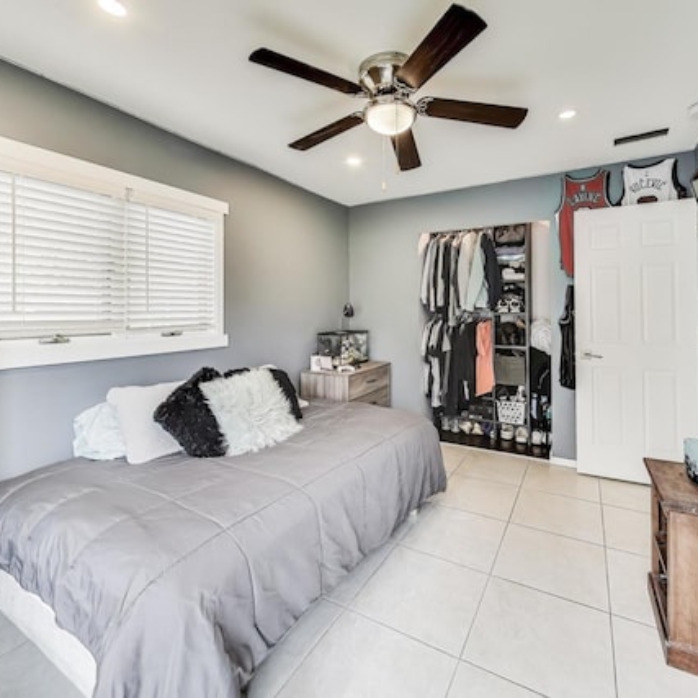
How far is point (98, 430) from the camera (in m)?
2.084
